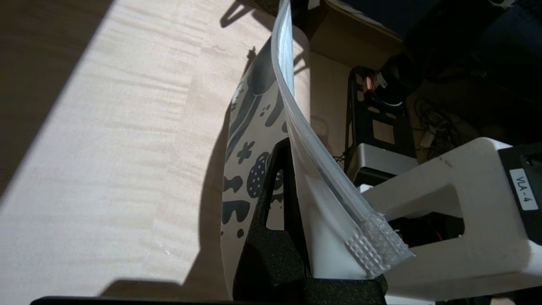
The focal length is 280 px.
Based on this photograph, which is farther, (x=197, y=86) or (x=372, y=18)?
(x=372, y=18)

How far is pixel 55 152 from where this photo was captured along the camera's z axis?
0.181 metres

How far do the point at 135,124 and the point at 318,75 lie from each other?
1246mm

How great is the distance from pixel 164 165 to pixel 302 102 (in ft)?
0.506

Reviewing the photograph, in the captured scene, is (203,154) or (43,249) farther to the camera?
(203,154)

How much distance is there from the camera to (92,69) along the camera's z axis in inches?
8.47

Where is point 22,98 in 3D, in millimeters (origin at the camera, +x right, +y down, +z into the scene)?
(-168, -41, 187)

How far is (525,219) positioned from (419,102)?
1.550 metres

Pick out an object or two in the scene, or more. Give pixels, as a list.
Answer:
- sheet (322, 178)

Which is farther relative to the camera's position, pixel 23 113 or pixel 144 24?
pixel 144 24

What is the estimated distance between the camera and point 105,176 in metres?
0.187

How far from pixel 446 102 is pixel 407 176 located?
1.570m

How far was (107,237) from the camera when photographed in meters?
0.172

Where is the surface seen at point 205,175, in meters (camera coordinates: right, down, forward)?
(-0.050, 0.013, 0.215)

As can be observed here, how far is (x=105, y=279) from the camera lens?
0.535ft

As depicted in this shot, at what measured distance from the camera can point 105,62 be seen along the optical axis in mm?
222

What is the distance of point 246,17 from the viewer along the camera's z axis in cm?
31.1

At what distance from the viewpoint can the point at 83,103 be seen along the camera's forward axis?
7.92 inches
